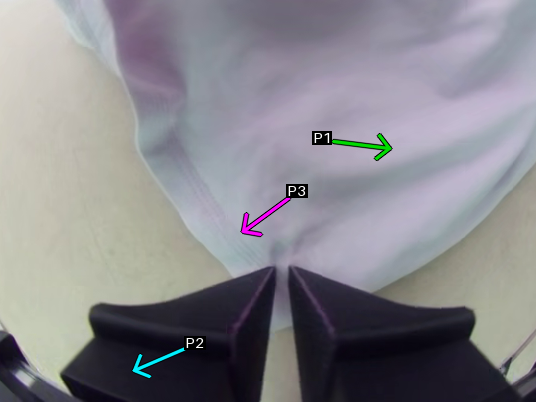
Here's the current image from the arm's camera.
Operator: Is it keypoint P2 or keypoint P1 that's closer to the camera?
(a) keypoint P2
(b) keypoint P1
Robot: (a)
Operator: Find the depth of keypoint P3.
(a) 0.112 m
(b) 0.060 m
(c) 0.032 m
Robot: (a)
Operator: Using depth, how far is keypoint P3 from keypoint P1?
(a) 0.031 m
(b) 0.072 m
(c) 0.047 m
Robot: (b)
